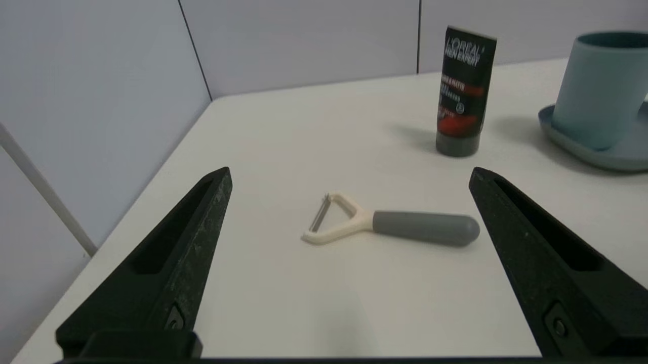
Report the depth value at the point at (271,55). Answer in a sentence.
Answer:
The estimated depth of the point at (271,55) from the camera is 59.8cm.
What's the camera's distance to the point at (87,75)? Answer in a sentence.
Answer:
Along the camera's viewing axis, the point at (87,75) is 32.8cm out.
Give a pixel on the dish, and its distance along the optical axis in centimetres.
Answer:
(628,146), 33.6cm
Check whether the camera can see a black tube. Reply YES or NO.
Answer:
YES
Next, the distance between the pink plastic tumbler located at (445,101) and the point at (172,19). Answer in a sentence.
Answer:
This image doesn't seem to have a pink plastic tumbler in it.
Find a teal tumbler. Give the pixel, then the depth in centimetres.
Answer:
(599,91), 30.6cm
